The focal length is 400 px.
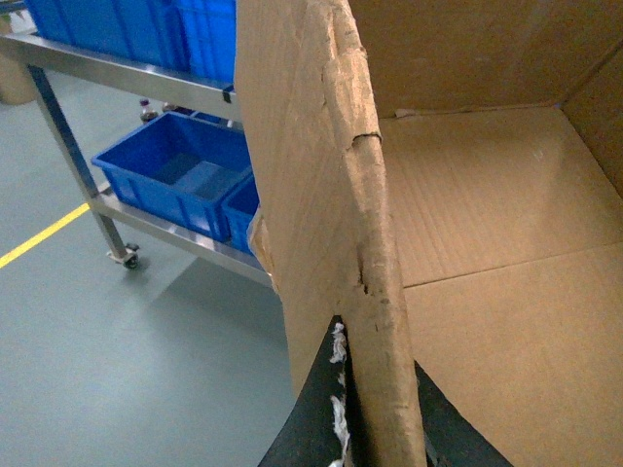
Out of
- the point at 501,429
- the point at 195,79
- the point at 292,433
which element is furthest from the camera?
the point at 195,79

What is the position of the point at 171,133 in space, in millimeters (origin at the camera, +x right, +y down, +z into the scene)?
(-531, -386, 1394)

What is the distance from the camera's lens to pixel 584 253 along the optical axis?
0.303 metres

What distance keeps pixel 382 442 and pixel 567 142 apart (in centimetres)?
37.6

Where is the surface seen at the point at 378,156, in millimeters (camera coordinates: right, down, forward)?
(11, -16, 75)

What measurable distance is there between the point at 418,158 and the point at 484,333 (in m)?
0.144

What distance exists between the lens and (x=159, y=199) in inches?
44.72

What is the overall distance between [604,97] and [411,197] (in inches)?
7.85

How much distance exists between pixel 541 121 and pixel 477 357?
239mm

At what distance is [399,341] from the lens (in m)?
0.066

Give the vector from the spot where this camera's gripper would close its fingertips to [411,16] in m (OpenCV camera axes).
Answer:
(0.047, -0.163, 0.142)

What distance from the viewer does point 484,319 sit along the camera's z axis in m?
0.265

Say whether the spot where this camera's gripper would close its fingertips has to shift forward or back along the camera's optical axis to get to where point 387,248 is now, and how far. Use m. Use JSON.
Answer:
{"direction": "back", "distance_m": 0.031}

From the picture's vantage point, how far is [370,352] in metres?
0.075

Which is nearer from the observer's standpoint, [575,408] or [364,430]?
[364,430]

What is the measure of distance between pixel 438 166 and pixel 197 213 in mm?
888

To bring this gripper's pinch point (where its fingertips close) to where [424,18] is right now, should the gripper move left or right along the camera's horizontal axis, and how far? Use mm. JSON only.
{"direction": "right", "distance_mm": 57}

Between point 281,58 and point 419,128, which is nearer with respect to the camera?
point 281,58

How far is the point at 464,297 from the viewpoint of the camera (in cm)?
27.0

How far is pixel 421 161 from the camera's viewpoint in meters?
0.317

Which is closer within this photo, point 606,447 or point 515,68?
point 606,447

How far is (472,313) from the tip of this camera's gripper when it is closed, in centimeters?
19.2

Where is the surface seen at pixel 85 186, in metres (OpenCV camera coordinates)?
(-0.742, -0.175, 1.230)

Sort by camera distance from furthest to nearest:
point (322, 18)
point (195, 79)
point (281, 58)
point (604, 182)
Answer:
1. point (195, 79)
2. point (604, 182)
3. point (281, 58)
4. point (322, 18)

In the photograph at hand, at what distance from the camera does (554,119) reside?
36.5 centimetres

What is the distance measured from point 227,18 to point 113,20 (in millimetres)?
289

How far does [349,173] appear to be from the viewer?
7.8cm
